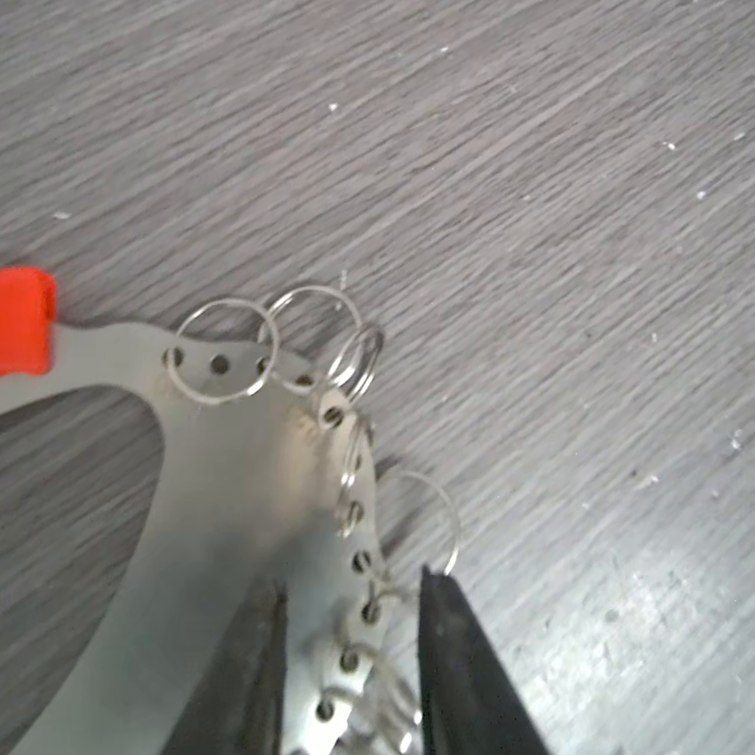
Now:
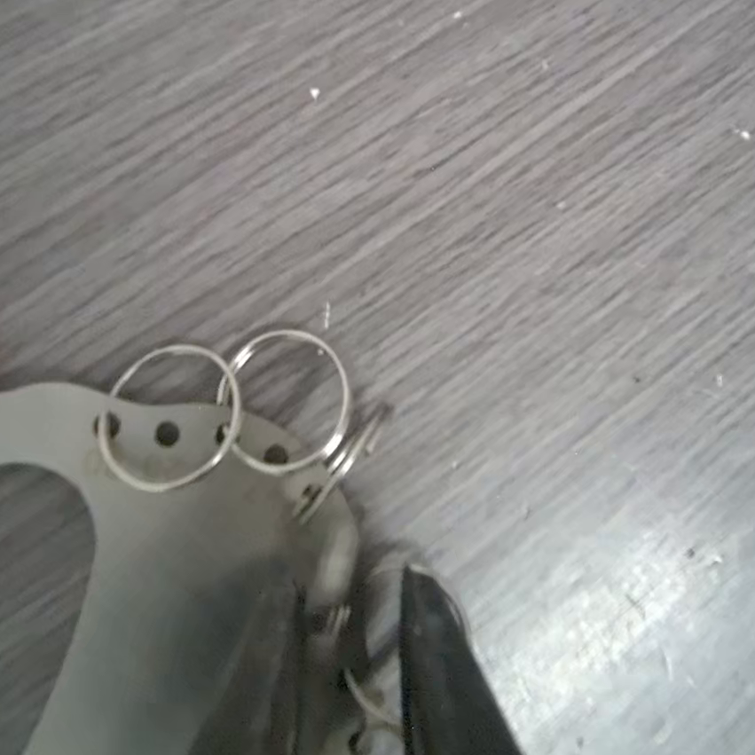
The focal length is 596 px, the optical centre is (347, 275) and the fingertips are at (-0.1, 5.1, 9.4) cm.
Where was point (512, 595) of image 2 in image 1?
[490, 504]
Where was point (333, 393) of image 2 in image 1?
[349, 338]
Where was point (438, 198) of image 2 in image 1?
[430, 190]
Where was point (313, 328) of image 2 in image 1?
[334, 286]
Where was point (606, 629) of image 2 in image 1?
[566, 533]
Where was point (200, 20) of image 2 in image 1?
[243, 50]
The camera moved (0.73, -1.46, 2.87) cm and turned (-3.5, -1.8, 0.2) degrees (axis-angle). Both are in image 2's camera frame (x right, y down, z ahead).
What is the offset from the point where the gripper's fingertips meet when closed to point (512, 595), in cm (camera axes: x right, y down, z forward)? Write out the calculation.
Same point in image 1: (490, 504)
Lens distortion: small
With the camera's turn undone = (490, 504) rotated by (3.5, 1.8, -0.2) degrees = (507, 464)
Disparity in y = 464 - 595 = -131 px
Pixels from centre = 464 - 275 = 189 px
Depth = (focal length * move down - pixels from centre * move ahead) / disparity = (596 * (-1.46) - 189 * 2.87) / (-131) = (-870.16 - 542.43) / (-131) = -1412.59 / (-131) = 10.8 cm
Right of the camera ~ 3.0 cm
Down from the camera ~ 5.4 cm
Offset = (right, down, depth) - fingertips = (3.0, 5.4, 10.8) - (-0.1, 5.1, 9.4) = (3.1, 0.3, 1.4) cm
Between the fingers? maybe
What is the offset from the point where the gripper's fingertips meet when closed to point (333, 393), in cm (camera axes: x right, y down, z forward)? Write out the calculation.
Same point in image 1: (349, 338)
Lens distortion: small
With the camera's turn undone = (349, 338) rotated by (3.5, 1.8, -0.2) degrees = (368, 301)
Disparity in y = 301 - 393 = -92 px
Pixels from centre = 301 - 275 = 26 px
Depth = (focal length * move down - pixels from centre * move ahead) / disparity = (596 * (-1.46) - 26 * 2.87) / (-92) = (-870.16 - 74.62) / (-92) = -944.78 / (-92) = 10.3 cm
Right of the camera = (x - centre x) * depth / focal length = (333 - 347) * 10.3 / 596 = -0.2 cm
Down from the camera = (y - centre y) * depth / focal length = (393 - 275) * 10.3 / 596 = 2.0 cm
Offset = (right, down, depth) - fingertips = (-0.2, 2.0, 10.3) - (-0.1, 5.1, 9.4) = (-0.1, -3.1, 0.9) cm
Between the fingers? no
